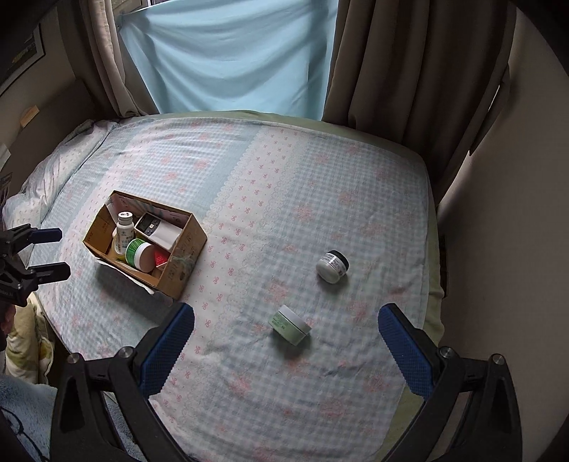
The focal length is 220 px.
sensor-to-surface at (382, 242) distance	47.2 cm
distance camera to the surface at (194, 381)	34.3 cm
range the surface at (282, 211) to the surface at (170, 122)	70.2 cm
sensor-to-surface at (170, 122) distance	74.6 cm
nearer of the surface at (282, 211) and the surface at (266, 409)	The surface at (266, 409)
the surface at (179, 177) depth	59.5 cm
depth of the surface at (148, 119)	80.0 cm
